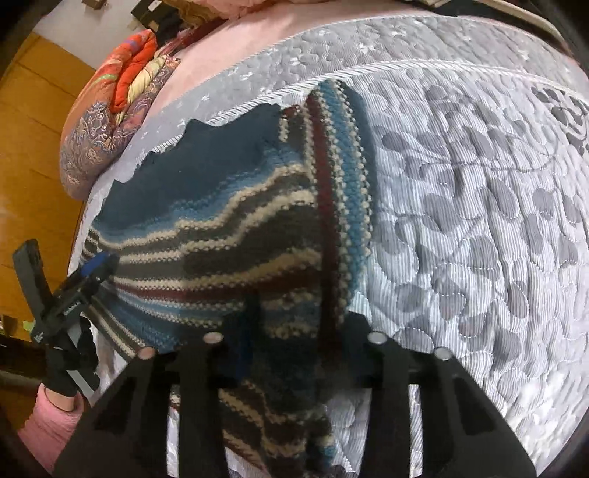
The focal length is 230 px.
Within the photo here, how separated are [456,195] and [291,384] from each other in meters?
0.133

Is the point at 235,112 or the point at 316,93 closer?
the point at 316,93

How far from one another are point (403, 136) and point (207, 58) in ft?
1.871

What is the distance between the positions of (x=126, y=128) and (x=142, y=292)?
55.0cm

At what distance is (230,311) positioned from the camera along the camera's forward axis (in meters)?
0.120

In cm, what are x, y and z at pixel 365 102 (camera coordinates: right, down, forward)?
(5.6, -11.1, 15.0)

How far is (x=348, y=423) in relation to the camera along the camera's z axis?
0.095m

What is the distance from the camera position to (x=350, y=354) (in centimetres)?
7.3

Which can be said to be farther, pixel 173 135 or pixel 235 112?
pixel 173 135

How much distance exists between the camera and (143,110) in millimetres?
465

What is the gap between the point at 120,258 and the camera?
20.4 centimetres

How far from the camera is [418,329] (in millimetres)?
97

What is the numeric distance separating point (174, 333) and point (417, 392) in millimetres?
161

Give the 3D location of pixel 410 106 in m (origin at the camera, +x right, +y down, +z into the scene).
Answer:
(0.085, -0.100, 0.130)

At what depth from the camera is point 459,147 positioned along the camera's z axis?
0.352 feet

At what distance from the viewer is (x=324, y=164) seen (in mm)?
109

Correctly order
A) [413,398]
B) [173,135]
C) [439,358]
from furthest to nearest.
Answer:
[173,135] → [413,398] → [439,358]

